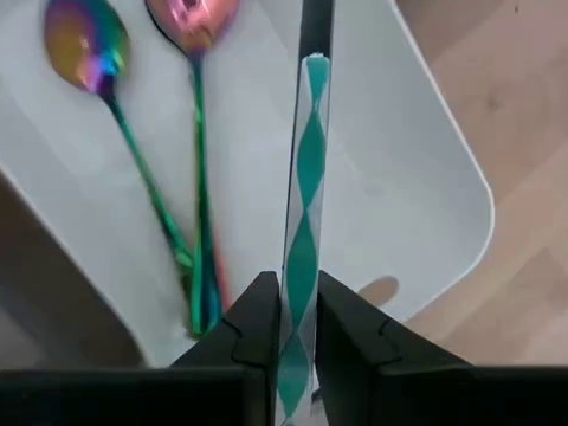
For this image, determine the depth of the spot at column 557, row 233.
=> 25.7 centimetres.
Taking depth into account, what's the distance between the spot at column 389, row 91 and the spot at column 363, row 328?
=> 17.1 centimetres.
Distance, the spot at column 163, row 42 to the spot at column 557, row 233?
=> 26.1 centimetres.
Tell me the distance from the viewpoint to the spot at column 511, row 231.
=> 24.7 centimetres.
